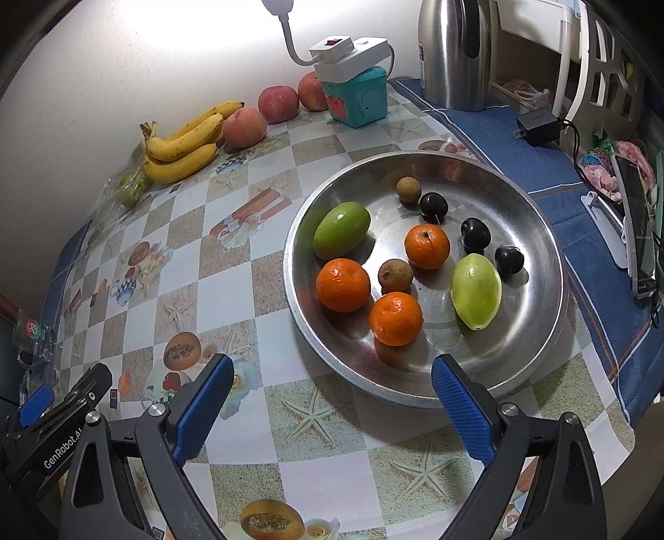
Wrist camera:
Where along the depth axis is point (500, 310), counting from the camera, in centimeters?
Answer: I'd say 17 centimeters.
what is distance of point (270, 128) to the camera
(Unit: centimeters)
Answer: Close to 38 centimeters.
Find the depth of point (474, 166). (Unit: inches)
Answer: Point (474, 166) sits about 8 inches away.
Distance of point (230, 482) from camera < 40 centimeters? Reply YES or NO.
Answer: YES
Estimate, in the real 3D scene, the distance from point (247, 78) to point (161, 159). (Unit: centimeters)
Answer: Somewhere around 22 centimeters.
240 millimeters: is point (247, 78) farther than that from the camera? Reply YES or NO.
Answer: YES
